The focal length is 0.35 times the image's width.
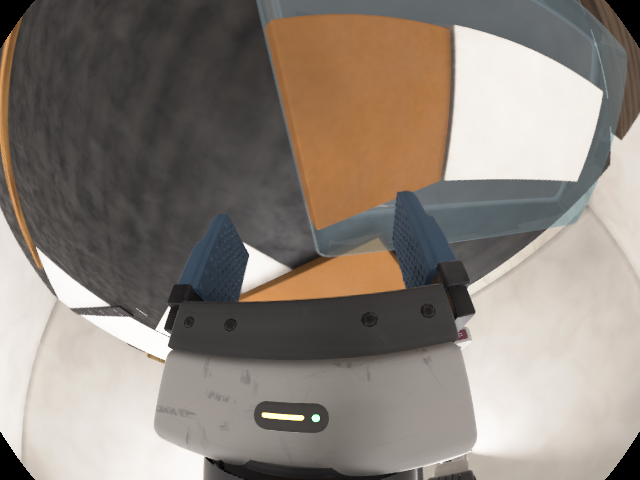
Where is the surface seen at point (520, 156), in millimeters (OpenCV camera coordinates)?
(204, -85, 152)

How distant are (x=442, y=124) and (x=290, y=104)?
12.4 centimetres

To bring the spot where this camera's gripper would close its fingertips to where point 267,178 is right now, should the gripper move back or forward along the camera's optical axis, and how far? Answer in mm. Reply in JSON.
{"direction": "forward", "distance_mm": 80}

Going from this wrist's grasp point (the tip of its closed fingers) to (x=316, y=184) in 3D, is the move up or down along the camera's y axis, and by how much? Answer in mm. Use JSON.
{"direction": "up", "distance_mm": 27}

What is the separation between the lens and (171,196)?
22.0 centimetres

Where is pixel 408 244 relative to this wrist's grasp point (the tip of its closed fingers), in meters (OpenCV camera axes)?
(0.046, 0.010, -0.031)

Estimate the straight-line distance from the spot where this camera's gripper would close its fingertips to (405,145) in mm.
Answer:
91

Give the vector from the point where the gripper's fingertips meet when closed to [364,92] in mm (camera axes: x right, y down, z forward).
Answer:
(30, -78, -21)

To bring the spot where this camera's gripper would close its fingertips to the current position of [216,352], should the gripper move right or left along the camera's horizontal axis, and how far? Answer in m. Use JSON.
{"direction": "left", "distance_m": 0.028}

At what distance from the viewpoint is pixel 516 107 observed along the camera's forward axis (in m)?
0.119

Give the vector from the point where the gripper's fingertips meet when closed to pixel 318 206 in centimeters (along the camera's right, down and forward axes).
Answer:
(0.3, -1.5, 2.0)

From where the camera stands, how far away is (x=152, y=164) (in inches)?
7.38

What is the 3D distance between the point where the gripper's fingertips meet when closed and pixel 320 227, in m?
0.033

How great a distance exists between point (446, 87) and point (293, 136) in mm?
125

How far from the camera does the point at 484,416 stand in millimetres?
1166

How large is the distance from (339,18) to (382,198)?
0.132 metres

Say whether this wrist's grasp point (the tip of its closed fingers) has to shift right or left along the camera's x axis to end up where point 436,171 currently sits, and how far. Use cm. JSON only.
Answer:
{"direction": "right", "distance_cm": 10.9}

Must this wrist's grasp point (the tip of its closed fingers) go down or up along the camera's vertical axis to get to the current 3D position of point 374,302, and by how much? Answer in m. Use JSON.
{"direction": "down", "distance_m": 0.026}

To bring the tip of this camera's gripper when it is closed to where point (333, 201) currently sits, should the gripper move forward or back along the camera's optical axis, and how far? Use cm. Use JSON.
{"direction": "forward", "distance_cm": 2.2}

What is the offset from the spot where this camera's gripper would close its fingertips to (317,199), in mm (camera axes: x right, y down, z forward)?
(2, -19, 16)
